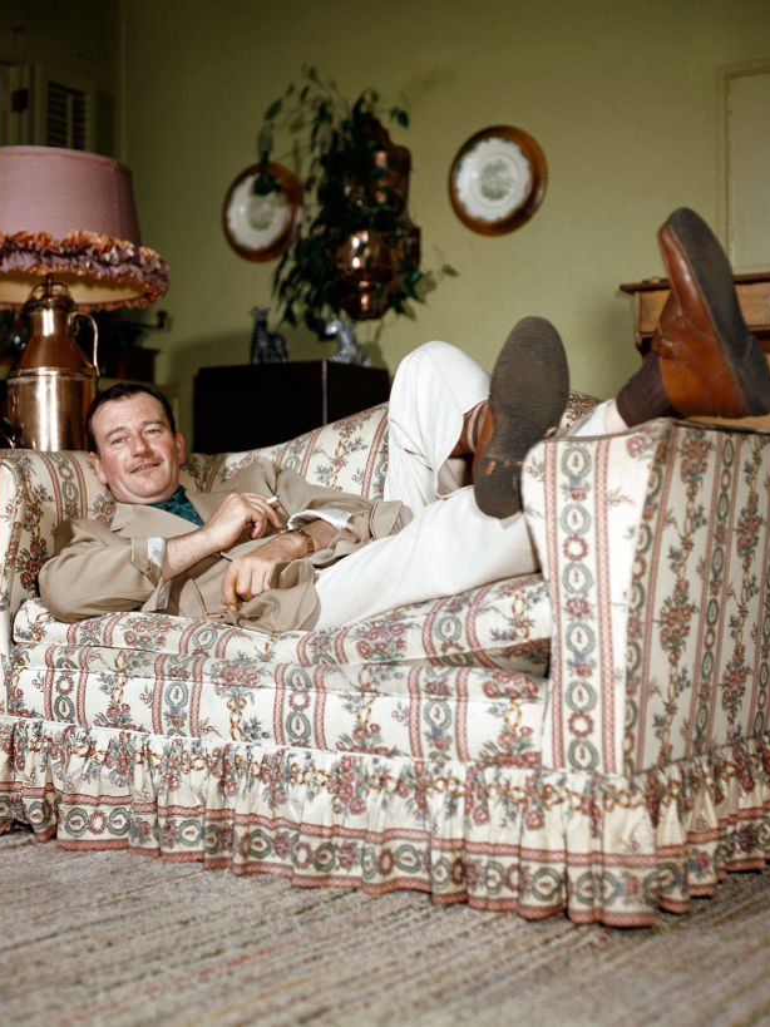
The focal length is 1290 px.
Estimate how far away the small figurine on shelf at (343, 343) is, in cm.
421.9
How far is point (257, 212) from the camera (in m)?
4.73
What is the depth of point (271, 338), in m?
4.36
